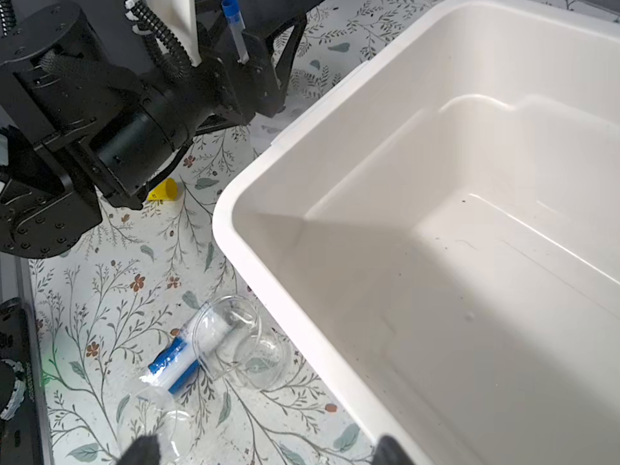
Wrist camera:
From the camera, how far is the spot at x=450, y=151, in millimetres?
Looking through the camera, the spot at x=450, y=151 is about 375 mm away.
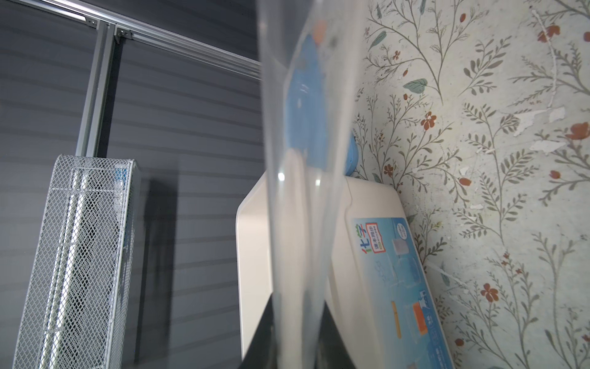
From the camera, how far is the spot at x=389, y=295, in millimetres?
Looking through the camera, the spot at x=389, y=295 is about 194 mm away.
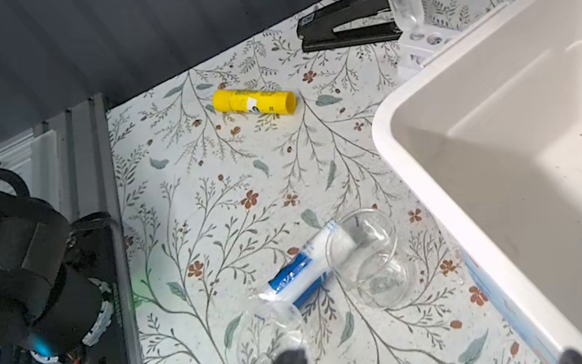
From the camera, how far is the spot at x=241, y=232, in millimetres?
Looking through the camera, the spot at x=241, y=232 is about 551 mm away.
